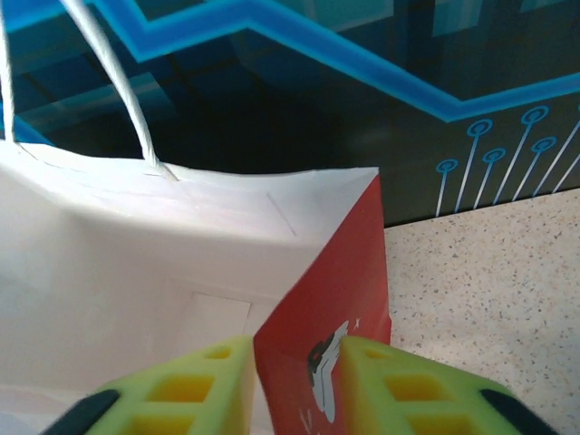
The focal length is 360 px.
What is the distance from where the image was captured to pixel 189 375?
0.071 meters

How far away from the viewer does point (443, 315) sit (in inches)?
12.55

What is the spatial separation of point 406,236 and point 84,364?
0.297 m

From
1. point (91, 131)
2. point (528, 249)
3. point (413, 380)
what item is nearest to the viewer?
point (413, 380)

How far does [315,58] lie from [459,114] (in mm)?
113

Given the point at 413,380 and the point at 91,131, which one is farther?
the point at 91,131

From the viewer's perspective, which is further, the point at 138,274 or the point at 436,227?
the point at 436,227

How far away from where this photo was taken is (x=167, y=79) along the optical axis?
0.644ft

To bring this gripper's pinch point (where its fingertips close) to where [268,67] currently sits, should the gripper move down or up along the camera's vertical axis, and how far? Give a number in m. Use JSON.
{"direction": "up", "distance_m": 0.120}

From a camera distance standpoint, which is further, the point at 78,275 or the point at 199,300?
the point at 199,300

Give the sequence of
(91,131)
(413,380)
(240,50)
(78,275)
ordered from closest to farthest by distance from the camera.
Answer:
(413,380)
(240,50)
(91,131)
(78,275)

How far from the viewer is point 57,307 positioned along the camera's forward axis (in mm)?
239

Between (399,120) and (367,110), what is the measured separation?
0.087ft

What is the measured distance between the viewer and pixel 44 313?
0.231 meters

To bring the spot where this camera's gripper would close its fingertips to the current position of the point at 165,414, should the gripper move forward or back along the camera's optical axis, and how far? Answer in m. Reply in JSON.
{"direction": "back", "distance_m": 0.035}

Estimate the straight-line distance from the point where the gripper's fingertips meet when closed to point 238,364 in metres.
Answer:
0.023

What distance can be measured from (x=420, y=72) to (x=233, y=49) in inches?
4.28

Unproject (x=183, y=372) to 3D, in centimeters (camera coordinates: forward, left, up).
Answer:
(7.1, 2.2, -3.0)

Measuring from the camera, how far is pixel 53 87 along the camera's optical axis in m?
0.194

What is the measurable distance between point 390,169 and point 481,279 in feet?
0.456

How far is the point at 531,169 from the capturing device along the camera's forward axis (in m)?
0.306

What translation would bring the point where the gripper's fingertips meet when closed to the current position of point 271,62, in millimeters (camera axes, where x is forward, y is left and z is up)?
(100, 12, 121)

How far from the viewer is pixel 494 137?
26.4 cm

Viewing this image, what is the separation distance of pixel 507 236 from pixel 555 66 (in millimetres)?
170

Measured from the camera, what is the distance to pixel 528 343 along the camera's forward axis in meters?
0.293

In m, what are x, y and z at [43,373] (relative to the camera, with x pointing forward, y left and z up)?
(0.220, 0.156, -0.096)

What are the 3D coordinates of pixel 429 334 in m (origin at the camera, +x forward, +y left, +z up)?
(0.315, -0.123, -0.101)
